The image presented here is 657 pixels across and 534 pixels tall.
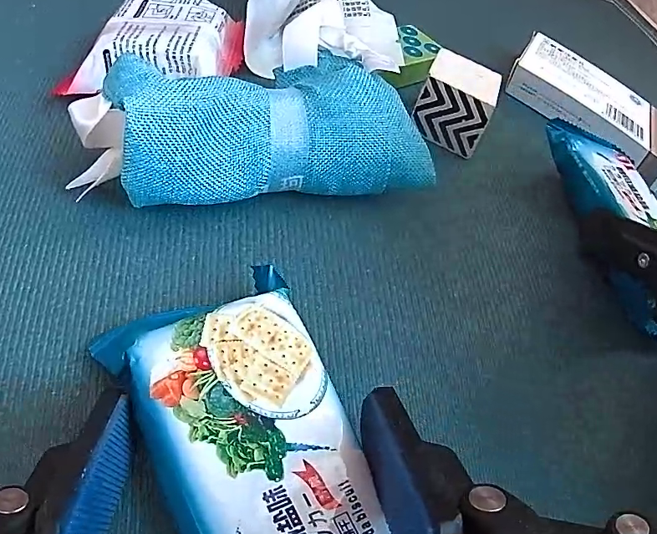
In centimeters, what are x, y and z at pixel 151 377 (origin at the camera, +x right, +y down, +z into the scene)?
(-3.9, 2.5, 10.7)

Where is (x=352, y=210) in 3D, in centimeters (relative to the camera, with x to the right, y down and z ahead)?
(0.8, -2.0, 17.9)

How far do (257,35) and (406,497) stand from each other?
0.590ft

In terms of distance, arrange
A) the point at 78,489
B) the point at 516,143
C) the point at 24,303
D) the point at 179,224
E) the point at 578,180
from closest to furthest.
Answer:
the point at 78,489
the point at 24,303
the point at 179,224
the point at 578,180
the point at 516,143

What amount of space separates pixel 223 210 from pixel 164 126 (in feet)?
0.145

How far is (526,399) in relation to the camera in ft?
0.496

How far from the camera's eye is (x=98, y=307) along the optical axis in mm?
136

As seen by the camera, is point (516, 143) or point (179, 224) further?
point (516, 143)

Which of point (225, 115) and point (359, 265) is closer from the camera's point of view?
point (225, 115)

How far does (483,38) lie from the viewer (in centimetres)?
29.2

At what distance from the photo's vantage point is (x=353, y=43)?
0.567ft

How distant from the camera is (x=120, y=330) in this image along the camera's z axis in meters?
0.129

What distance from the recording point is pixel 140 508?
109mm

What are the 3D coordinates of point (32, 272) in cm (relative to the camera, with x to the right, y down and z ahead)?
(-8.9, 0.2, 13.7)

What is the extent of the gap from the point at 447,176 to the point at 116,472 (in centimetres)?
16.1

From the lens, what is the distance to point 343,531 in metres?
0.098

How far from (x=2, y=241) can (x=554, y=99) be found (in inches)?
10.05

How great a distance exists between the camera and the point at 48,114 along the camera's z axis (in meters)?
0.176

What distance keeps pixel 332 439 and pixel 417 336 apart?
5.7 centimetres

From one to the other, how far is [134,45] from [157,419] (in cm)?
14.0

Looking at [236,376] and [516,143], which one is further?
[516,143]

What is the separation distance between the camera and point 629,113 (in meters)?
0.243

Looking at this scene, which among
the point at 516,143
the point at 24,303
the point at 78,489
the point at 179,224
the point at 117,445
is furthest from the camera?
the point at 516,143
